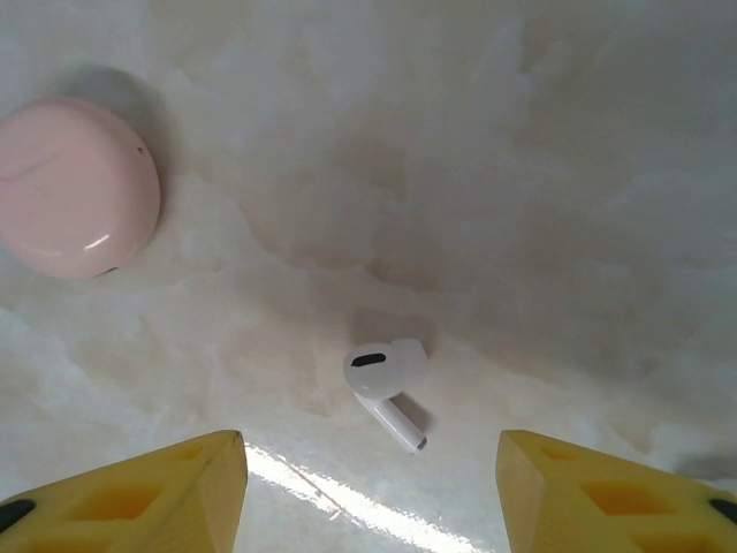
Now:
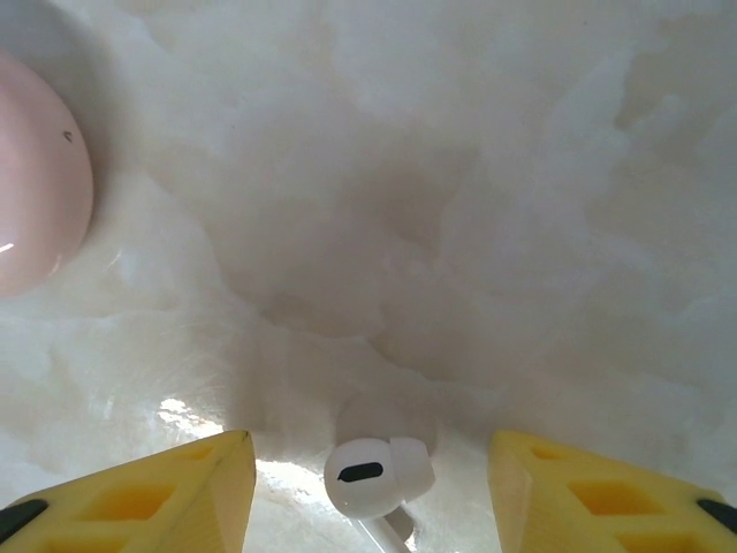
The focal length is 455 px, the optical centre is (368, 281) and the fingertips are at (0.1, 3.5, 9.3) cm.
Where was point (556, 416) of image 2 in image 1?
[521, 306]
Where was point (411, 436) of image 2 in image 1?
[409, 337]
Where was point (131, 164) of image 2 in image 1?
[183, 167]
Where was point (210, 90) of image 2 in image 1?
[230, 107]
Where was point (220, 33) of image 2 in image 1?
[234, 68]
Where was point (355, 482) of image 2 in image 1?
[364, 366]
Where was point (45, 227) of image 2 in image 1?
[130, 216]
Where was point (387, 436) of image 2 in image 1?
[391, 339]
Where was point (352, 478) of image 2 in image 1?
[362, 364]
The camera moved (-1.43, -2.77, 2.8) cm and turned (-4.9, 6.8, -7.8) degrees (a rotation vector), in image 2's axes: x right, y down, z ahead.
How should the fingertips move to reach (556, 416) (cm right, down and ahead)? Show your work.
Same point in image 1: (521, 306)
Lens distortion: small
With the camera's turn undone = (521, 306) rotated by (4.9, -6.8, 7.8) degrees = (461, 283)
Disparity in y = 283 - 416 = -133 px
Pixels from centre = 283 - 281 = 2 px
Depth = (focal length * move down - pixels from centre * move ahead) / disparity = (455 * (-2.77) - 2 * 2.8) / (-133) = (-1260.35 - 5.6) / (-133) = -1265.95 / (-133) = 9.5 cm
Right of the camera = (x - centre x) * depth / focal length = (556 - 368) * 9.5 / 455 = 3.9 cm
Down from the camera = (y - centre y) * depth / focal length = (416 - 281) * 9.5 / 455 = 2.8 cm
Offset = (right, down, depth) - fingertips = (3.9, 2.8, 9.5) - (0.1, 3.5, 9.3) = (3.8, -0.7, 0.2) cm
Between the fingers? maybe
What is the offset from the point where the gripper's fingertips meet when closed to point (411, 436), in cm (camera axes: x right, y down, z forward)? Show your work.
Same point in image 1: (409, 337)
Lens distortion: small
With the camera's turn undone = (409, 337) rotated by (4.9, -6.8, 7.8) degrees = (350, 299)
Disparity in y = 299 - 436 = -137 px
Pixels from centre = 299 - 281 = 18 px
Depth = (focal length * move down - pixels from centre * move ahead) / disparity = (455 * (-2.77) - 18 * 2.8) / (-137) = (-1260.35 - 50.4) / (-137) = -1310.75 / (-137) = 9.6 cm
Right of the camera = (x - centre x) * depth / focal length = (411 - 368) * 9.6 / 455 = 0.9 cm
Down from the camera = (y - centre y) * depth / focal length = (436 - 281) * 9.6 / 455 = 3.3 cm
Offset = (right, down, depth) - fingertips = (0.9, 3.3, 9.6) - (0.1, 3.5, 9.3) = (0.8, -0.2, 0.3) cm
Between the fingers? yes
